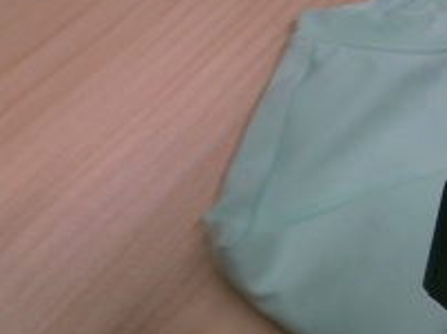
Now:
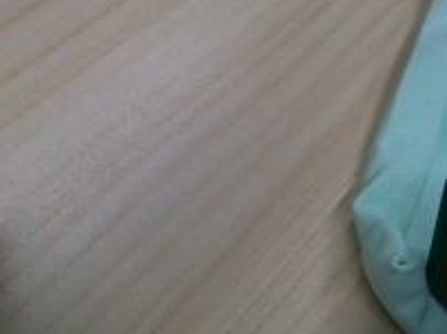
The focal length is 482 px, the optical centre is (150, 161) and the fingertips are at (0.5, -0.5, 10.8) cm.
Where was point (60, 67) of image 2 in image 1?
[5, 128]
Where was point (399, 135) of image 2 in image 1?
[244, 165]
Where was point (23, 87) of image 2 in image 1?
out of view
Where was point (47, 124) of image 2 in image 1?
out of view
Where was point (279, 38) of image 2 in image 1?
[168, 93]
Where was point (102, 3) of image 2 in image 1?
[37, 76]
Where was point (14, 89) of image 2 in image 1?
out of view
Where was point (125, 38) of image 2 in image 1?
[52, 102]
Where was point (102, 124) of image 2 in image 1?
[34, 170]
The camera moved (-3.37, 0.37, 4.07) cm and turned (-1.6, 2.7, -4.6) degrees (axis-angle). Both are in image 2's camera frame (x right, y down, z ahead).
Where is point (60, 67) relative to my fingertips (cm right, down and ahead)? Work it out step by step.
In image 1: (5, 128)
Lens distortion: small
Without the rotation = (5, 128) rotated by (1.6, -2.7, 4.6) degrees = (-17, 101)
Shift in x = -17 − 60 = -77 px
Pixels from centre = -17 − 150 = -167 px
Depth = (focal length × move right − pixels from centre × move ahead) / shift = (482 × (-3.37) − (-167) × 4.07) / (-77) = (-1624.34 − (-679.69)) / (-77) = -944.65 / (-77) = 12.3 cm
Right of the camera = (x − centre x) × depth / focal length = (60 − 150) × 12.3 / 482 = -2.3 cm
Down from the camera = (y − centre y) × depth / focal length = (67 − 161) × 12.3 / 482 = -2.4 cm
From the fingertips = (right, down, depth) − fingertips = (-2.3, -2.4, 12.3) − (0.5, -0.5, 10.8) = (-2.8, -1.9, 1.5) cm
Between the fingers? no
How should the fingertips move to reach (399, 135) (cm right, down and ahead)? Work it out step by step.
In image 1: (244, 165)
Lens distortion: small
Without the rotation = (244, 165) rotated by (1.6, -2.7, 4.6) degrees = (221, 158)
Shift in x = 221 − 399 = -178 px
Pixels from centre = 221 − 150 = 71 px
Depth = (focal length × move right − pixels from centre × move ahead) / shift = (482 × (-3.37) − 71 × 4.07) / (-178) = (-1624.34 − 288.97) / (-178) = -1913.31 / (-178) = 10.7 cm
Right of the camera = (x − centre x) × depth / focal length = (399 − 150) × 10.7 / 482 = 5.5 cm
Down from the camera = (y − centre y) × depth / focal length = (135 − 161) × 10.7 / 482 = -0.6 cm
From the fingertips = (right, down, depth) − fingertips = (5.5, -0.6, 10.7) − (0.5, -0.5, 10.8) = (5.0, -0.1, -0.1) cm
Between the fingers? no
